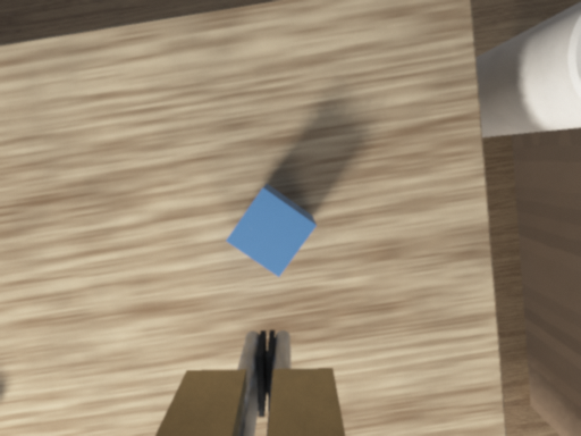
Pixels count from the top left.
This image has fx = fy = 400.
Prompt: Compute the lateral displacement of the surface at (82, 227) from the center of the fingertips.
Response: 145 millimetres left.

Prompt: How far forward until the jaws are level with the cube?
Response: Roughly 122 millimetres.

Prompt: To grab the surface at (222, 53), do I steer left or right?
Response: Left.

Prompt: My fingers vs the surface at (428, 154): how far apart, left to right?
Response: 105 millimetres right.

Prompt: How much further along its pointing direction must the tool tip go to reach the level of the surface at (428, 154)?
Response: Roughly 165 millimetres.

Prompt: how far do the fingers have to go forward to get to the surface at (82, 227)
Response: Roughly 161 millimetres.

